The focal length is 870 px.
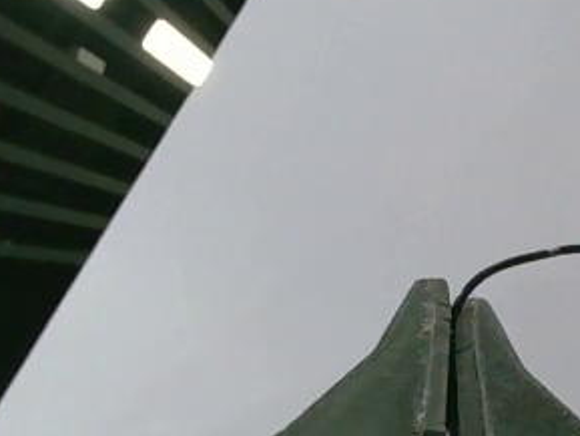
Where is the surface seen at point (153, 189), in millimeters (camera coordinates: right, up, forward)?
(-112, 24, 778)

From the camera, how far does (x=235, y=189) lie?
0.76 meters

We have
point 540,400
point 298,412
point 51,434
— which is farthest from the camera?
point 51,434

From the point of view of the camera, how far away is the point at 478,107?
0.72 m

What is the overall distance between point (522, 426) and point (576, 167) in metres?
0.65

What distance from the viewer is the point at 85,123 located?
9.832 ft

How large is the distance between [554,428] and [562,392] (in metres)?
0.64

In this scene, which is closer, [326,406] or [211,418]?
[326,406]

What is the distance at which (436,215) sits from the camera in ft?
2.35

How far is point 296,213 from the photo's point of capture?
0.74 meters

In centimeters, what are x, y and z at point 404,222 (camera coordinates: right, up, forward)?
(9.7, -0.3, 72.3)

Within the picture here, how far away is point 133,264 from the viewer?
30.46 inches

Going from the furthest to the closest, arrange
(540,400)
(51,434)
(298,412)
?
(51,434)
(298,412)
(540,400)

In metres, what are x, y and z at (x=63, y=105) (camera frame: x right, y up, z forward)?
(-0.684, 0.350, 2.862)

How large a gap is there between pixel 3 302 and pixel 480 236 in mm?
2783

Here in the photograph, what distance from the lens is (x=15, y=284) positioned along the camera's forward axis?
127.76 inches

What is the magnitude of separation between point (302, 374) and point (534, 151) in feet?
0.88

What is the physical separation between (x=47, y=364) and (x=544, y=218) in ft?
1.43

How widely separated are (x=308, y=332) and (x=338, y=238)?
0.08 metres

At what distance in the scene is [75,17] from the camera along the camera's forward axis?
2614mm

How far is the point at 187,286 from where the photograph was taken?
2.494ft
